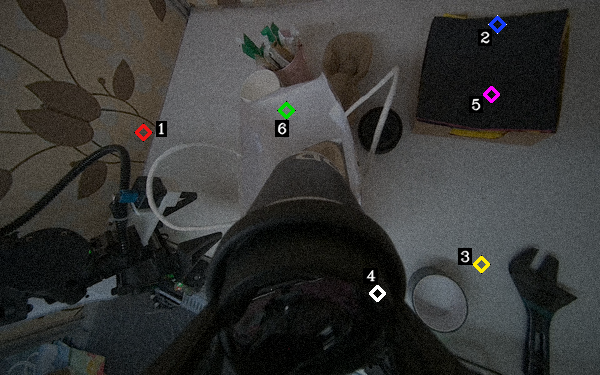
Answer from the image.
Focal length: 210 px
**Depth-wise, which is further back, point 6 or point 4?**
point 6

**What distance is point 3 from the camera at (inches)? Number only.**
14.9

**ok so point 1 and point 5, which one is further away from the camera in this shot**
point 1

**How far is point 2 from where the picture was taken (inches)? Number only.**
14.8

